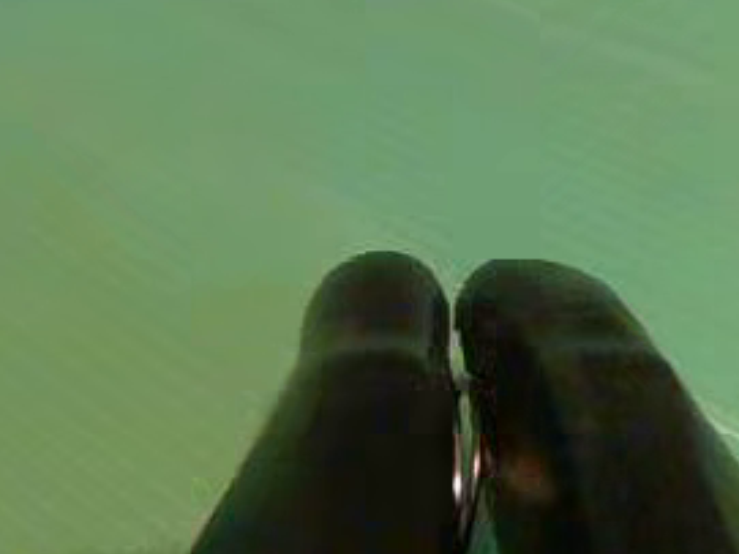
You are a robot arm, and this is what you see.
Compared with pixel <31, 17>, is pixel <344, 159> closer to the camera? Answer yes or no. yes
How far into the scene is pixel <696, 244>, counting from the camera, in cm? Number only. 15.3
From the camera's point of view, is pixel <579, 345> more than 3.4 centimeters away? Answer yes or no. yes
Checking: how far is pixel <69, 298> from my camera right now, in cm? Number only. 15.8
Tell me the distance from the viewpoint to pixel <72, 514>. [cm] Number only. 13.4
How far off is pixel <642, 17> from whoever took this picture, in cm? Number only. 18.5
distance pixel <31, 17> and pixel <72, 514>
[cm] Number only. 10.9
